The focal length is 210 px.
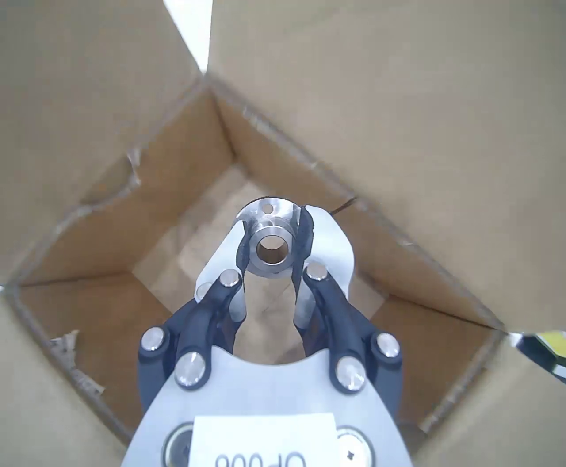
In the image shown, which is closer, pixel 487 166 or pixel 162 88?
pixel 487 166

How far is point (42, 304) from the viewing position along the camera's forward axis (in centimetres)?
15.7

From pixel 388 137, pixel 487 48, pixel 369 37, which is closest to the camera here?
pixel 487 48

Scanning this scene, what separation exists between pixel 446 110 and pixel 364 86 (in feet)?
0.12

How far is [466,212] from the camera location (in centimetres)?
10.5

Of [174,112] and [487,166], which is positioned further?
[174,112]

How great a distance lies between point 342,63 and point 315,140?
0.161 feet

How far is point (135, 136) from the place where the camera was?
5.99 inches

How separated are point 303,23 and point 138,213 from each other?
212mm

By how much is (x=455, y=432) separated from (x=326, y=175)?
197mm

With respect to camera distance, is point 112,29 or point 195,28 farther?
point 195,28

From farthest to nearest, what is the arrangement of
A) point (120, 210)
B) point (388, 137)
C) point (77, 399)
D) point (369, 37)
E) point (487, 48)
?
point (120, 210), point (77, 399), point (388, 137), point (369, 37), point (487, 48)

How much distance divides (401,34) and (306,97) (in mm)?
56

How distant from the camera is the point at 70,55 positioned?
10.4cm

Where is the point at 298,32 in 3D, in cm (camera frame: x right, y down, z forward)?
(1.2, -9.4, 9.9)

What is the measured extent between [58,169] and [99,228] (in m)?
0.07

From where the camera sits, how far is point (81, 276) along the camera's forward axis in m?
0.21

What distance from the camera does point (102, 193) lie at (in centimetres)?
16.3

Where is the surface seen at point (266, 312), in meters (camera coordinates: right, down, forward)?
(-0.013, 0.122, 0.294)

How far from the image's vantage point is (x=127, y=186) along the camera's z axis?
177 mm

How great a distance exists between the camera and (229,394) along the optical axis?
59 millimetres

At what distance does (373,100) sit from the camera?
0.326 feet

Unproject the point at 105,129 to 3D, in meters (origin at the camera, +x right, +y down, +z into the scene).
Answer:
(-0.114, -0.064, 0.137)
